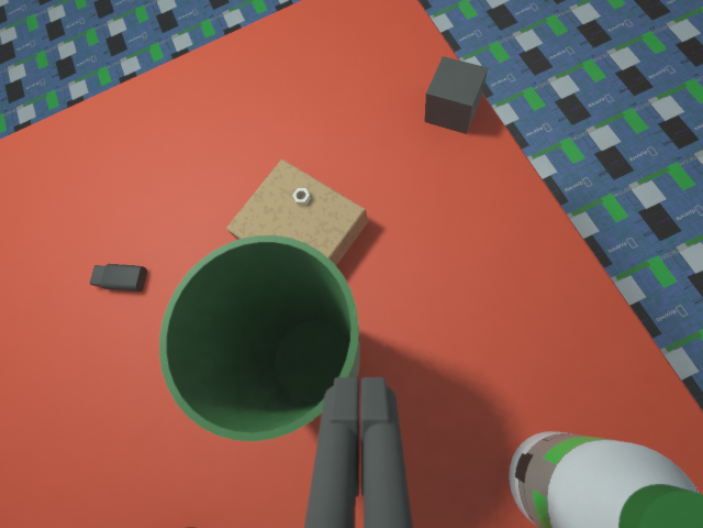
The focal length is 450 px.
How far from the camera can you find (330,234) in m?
0.282

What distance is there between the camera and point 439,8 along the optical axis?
1.135m

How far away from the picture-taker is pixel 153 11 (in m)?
1.259

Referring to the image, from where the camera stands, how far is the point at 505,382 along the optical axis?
0.263 m

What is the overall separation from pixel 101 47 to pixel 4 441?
127.4 centimetres

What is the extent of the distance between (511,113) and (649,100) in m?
0.294

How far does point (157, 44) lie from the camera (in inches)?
47.98

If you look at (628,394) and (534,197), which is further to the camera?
(534,197)

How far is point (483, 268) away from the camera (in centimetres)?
28.5

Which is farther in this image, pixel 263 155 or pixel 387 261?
pixel 263 155

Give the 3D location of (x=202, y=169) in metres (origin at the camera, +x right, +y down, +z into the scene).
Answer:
(-0.111, -0.070, 0.335)

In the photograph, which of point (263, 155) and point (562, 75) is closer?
point (263, 155)

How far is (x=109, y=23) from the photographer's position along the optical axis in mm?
1266

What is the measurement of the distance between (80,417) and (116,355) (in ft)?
0.141

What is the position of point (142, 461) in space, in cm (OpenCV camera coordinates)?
(-12.8, 12.1, 27.6)

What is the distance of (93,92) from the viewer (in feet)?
3.920

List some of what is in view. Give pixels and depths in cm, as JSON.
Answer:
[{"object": "box", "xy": [307, 222], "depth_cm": 28.7}, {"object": "plug", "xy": [119, 277], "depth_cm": 30.6}, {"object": "bottle", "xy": [600, 484], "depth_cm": 15.5}, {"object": "cup", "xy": [258, 338], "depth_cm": 25.5}, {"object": "cube", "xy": [455, 94], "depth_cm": 29.1}, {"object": "nut", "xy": [298, 194], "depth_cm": 29.1}]

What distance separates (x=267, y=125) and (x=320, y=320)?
0.513 ft
